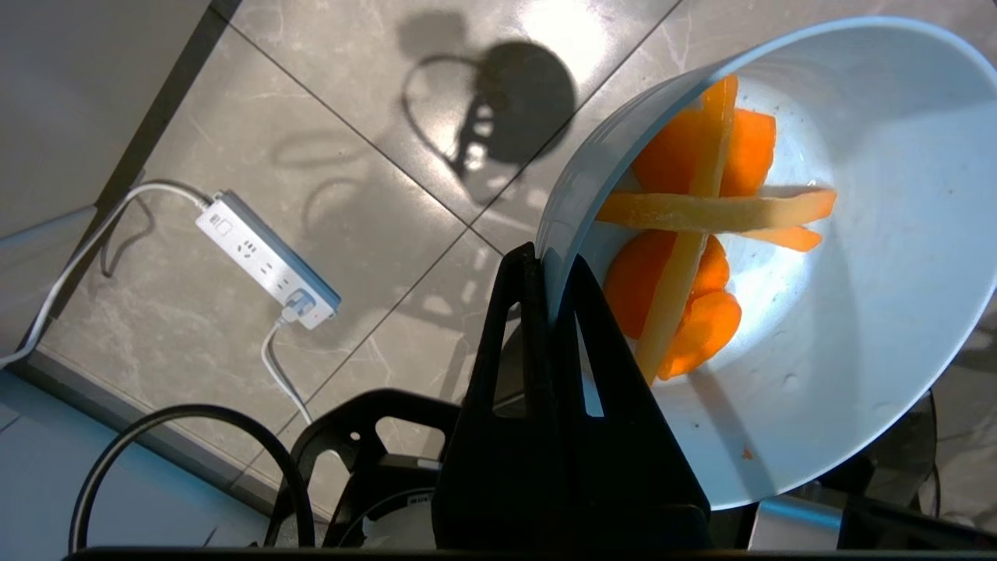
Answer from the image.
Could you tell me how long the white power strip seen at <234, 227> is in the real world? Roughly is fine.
8 in
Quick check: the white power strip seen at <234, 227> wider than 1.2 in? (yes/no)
yes
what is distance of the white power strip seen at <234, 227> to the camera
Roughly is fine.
26 in
